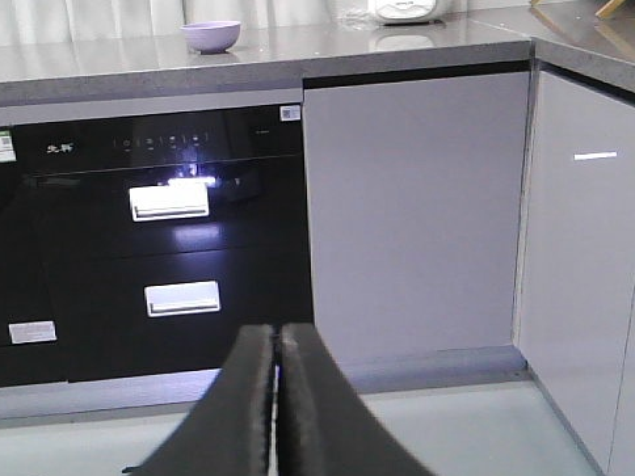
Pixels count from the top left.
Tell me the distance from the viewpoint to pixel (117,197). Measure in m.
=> Approximately 1.35 m.
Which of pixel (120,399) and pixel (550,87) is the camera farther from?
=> The farther one is pixel (120,399).
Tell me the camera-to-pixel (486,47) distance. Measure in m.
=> It's 1.29 m away.
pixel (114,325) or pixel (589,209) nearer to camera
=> I'd say pixel (589,209).
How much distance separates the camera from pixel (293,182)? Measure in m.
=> Estimated at 1.38 m.
